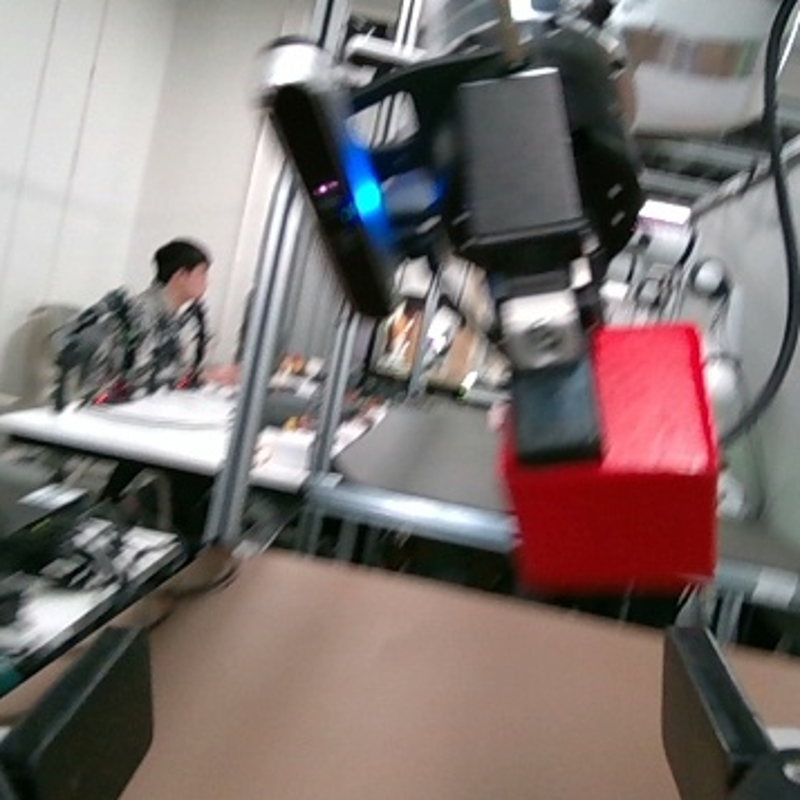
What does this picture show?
A blurry view of a robotics workspace shows a robot arm with a glowing blue light by a red block, above a brown surface, with a person sitting at a white table in the background.
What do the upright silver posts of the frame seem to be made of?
They seem to be made of metal, probably aluminium.
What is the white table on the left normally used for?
It is used for working at and for putting things on.
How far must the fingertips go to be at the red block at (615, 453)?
Around 0.18 m, I'd say.
